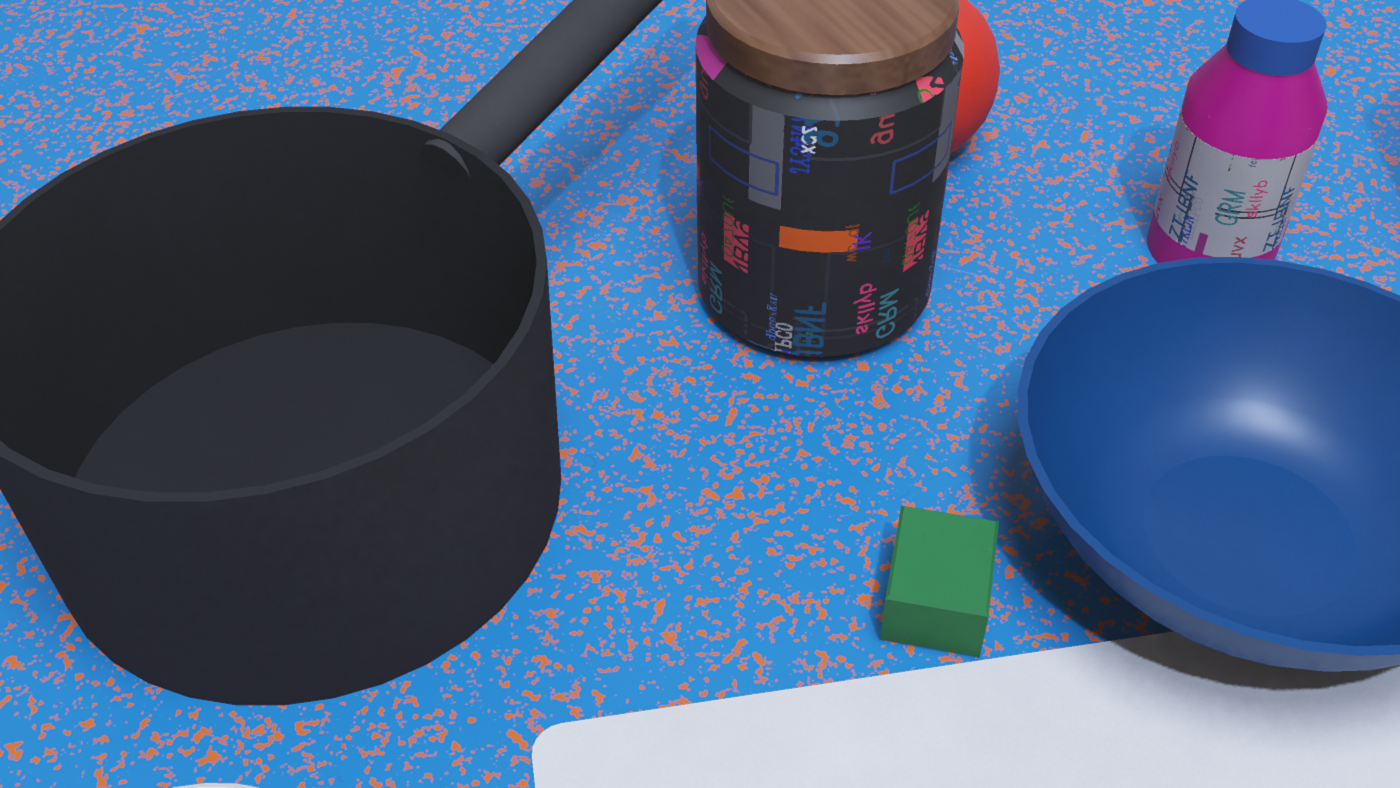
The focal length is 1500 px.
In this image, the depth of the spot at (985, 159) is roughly 62.5 centimetres.
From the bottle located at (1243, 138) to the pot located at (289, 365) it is 34.5 centimetres.
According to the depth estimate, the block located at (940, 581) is 44.2 centimetres from the camera.
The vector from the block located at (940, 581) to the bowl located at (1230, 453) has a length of 12.6 centimetres.
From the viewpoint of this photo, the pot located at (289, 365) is 53.5 centimetres away.
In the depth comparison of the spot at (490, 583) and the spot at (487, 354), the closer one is the spot at (490, 583).
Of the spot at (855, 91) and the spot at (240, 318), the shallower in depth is the spot at (855, 91).
